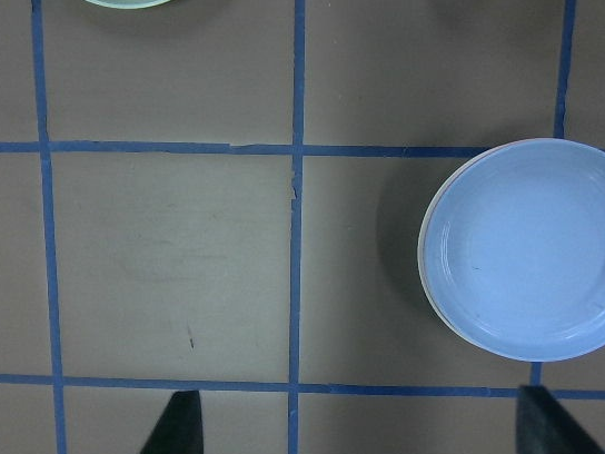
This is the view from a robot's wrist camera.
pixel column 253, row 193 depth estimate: 50 cm.
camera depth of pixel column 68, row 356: 55 cm.
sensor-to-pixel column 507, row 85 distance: 47 cm.
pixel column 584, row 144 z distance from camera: 47 cm.
